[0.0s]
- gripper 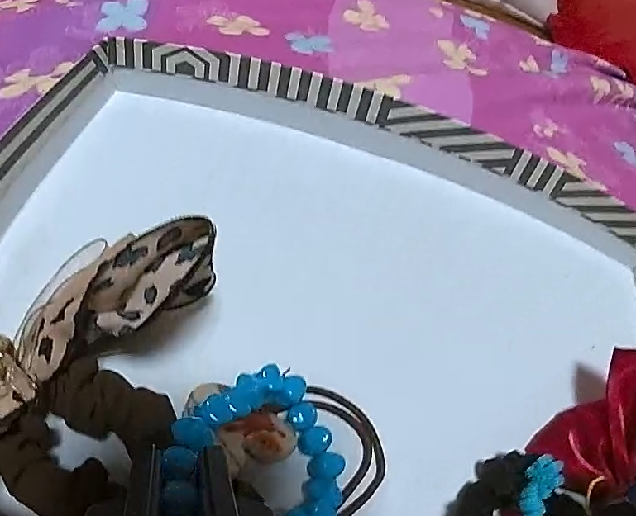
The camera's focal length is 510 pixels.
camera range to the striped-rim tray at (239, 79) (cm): 24.9
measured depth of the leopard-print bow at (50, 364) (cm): 12.9
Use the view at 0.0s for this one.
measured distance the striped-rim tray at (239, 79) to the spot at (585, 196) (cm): 19.2
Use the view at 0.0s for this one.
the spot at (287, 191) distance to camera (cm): 23.2
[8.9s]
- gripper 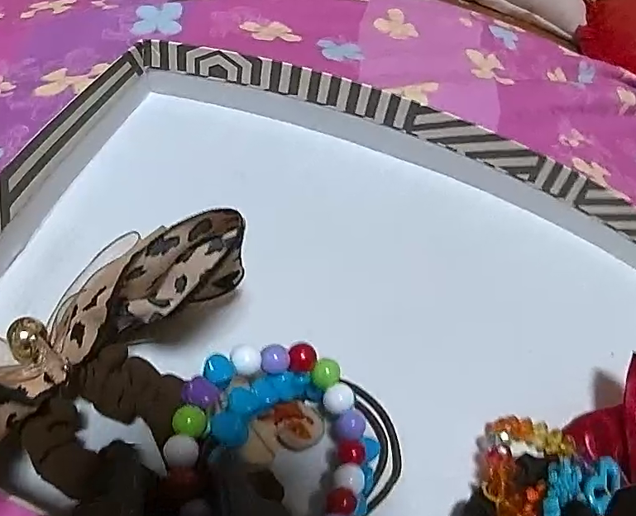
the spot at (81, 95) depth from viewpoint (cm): 20.7
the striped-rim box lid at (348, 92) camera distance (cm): 25.2
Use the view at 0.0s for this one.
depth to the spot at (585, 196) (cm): 25.3
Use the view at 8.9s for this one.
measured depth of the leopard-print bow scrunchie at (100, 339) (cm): 14.3
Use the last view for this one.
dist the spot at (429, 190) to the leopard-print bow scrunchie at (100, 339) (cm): 18.0
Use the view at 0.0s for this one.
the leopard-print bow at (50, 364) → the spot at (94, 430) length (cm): 2.4
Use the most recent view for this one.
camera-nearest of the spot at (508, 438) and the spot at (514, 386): spot at (508, 438)
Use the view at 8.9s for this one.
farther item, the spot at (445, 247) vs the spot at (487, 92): spot at (487, 92)
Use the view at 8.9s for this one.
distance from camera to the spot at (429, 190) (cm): 25.9
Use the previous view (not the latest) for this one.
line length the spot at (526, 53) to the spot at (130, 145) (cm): 40.8
